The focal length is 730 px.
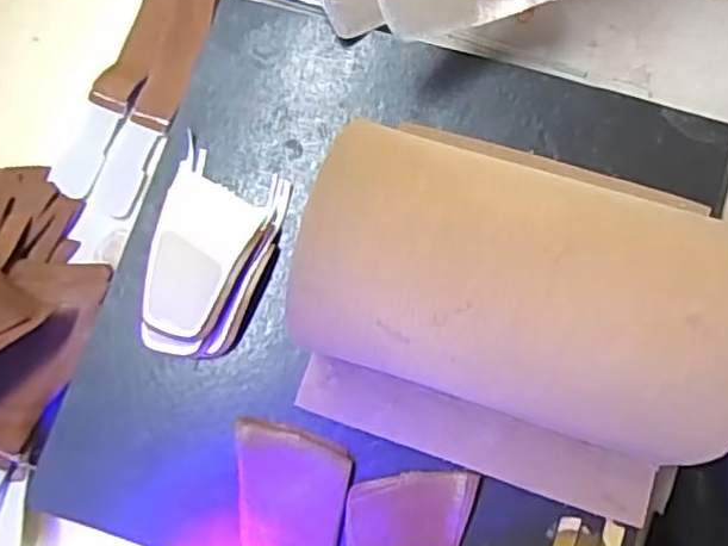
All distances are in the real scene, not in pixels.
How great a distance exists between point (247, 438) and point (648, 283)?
22.8 cm

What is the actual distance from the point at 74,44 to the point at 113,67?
33 millimetres

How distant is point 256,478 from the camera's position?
0.395 m

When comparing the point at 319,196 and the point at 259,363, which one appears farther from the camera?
the point at 259,363

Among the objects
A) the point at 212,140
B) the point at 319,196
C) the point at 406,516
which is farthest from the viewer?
the point at 212,140

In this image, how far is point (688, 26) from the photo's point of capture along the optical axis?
1.360 ft

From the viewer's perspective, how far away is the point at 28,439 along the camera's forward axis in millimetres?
413

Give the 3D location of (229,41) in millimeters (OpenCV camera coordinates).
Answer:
(-77, -134, 424)

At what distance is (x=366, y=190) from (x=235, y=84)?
0.184m

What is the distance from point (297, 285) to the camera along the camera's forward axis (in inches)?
11.14

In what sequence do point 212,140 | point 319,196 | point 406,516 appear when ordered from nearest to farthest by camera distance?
point 319,196 → point 406,516 → point 212,140

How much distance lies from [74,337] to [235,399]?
10.4cm

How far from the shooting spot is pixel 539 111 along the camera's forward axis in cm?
39.5

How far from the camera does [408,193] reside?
10.67 inches

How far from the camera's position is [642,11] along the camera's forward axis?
41.9 cm

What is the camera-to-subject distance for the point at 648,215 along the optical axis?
0.911 ft

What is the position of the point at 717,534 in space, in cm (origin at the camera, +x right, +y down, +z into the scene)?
(20.4, 15.1, 41.1)

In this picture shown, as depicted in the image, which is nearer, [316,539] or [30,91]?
[316,539]

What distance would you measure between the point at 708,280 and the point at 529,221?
0.069 meters

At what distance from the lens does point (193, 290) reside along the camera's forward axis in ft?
1.275

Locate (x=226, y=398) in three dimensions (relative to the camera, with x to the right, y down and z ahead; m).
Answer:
(-0.070, 0.065, 0.399)

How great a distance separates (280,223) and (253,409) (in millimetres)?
99
